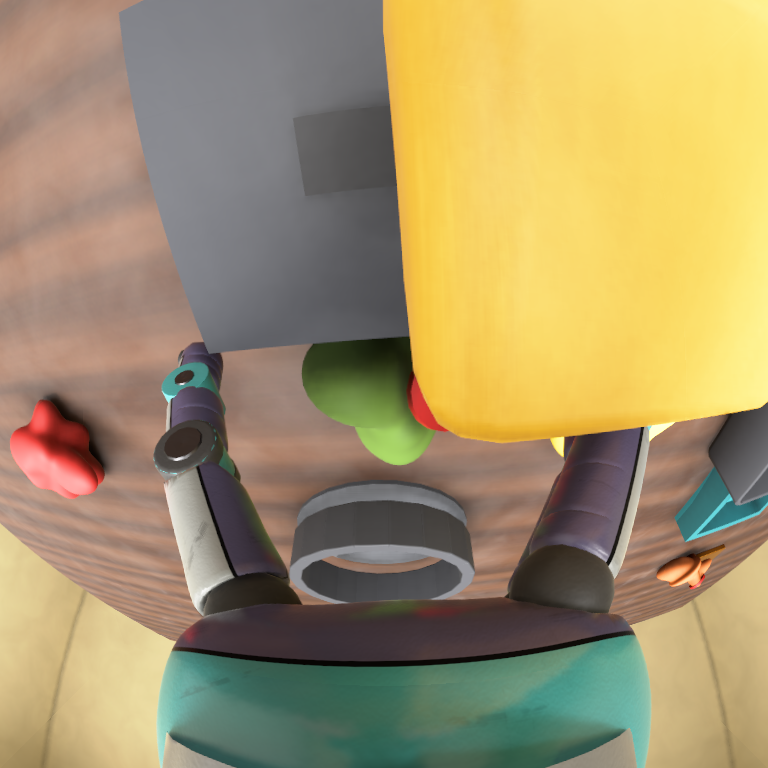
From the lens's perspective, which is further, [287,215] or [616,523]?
[287,215]

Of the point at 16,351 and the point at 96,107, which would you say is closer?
the point at 96,107

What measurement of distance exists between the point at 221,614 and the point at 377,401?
7.2cm

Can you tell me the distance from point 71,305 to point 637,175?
203 millimetres

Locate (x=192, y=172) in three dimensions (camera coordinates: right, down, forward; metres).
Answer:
(-0.040, -0.044, 0.065)

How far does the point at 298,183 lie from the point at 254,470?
0.178 metres

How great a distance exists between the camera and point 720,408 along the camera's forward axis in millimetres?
33

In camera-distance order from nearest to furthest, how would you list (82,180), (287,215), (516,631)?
1. (516,631)
2. (287,215)
3. (82,180)

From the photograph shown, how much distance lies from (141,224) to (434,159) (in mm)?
143

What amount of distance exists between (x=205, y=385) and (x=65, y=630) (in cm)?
363.8

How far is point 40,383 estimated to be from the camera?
0.168 metres

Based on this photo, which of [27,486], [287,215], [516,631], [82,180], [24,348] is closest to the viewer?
[516,631]

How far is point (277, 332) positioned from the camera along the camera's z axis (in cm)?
9.2

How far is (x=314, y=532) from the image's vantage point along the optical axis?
0.201 m

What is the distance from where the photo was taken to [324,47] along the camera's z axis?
0.167 feet

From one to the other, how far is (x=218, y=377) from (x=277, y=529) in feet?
0.598

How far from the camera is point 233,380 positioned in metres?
0.167

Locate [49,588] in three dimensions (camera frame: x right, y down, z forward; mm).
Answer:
(-2577, 1575, 1854)

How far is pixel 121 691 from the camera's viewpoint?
163.9 centimetres

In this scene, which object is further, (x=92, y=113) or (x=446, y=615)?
(x=92, y=113)

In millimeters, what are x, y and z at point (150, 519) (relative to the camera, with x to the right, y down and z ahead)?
(-191, 111, 261)

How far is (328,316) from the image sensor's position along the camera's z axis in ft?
0.293

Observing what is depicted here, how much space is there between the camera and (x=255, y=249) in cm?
7.8
